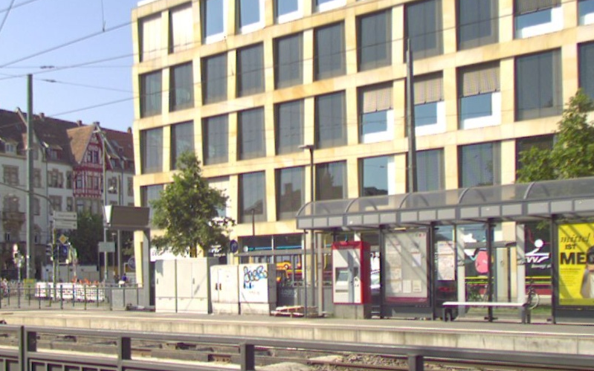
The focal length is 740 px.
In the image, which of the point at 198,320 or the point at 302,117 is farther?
the point at 302,117

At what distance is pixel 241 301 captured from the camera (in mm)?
21353

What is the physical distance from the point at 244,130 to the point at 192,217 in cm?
943

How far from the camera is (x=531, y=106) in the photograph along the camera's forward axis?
1426 inches

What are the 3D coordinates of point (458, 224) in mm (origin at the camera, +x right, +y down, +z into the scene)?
(3769, 922, 18192)

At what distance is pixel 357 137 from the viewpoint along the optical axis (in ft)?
134

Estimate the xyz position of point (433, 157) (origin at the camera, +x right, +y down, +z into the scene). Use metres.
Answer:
(6.66, -1.26, 38.48)

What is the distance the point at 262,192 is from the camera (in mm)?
44078

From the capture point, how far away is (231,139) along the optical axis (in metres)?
45.4

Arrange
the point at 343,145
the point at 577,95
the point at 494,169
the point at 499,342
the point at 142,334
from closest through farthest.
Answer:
the point at 499,342, the point at 142,334, the point at 577,95, the point at 494,169, the point at 343,145

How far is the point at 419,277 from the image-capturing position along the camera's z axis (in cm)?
1861

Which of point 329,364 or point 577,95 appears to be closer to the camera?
point 329,364

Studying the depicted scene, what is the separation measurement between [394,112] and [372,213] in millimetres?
22737

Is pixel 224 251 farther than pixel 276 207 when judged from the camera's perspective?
No

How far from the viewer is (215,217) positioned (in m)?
37.6

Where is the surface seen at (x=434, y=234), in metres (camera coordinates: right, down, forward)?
(3.28, 1.18, 18.52)

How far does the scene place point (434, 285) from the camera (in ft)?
60.1

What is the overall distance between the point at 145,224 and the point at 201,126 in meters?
22.9

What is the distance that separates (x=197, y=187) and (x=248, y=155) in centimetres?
685

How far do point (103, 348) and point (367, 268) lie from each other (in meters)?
6.93

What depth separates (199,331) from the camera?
54.9 feet

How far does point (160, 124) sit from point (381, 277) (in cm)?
3224

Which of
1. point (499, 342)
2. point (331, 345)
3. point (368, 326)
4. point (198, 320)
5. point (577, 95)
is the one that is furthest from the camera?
point (577, 95)
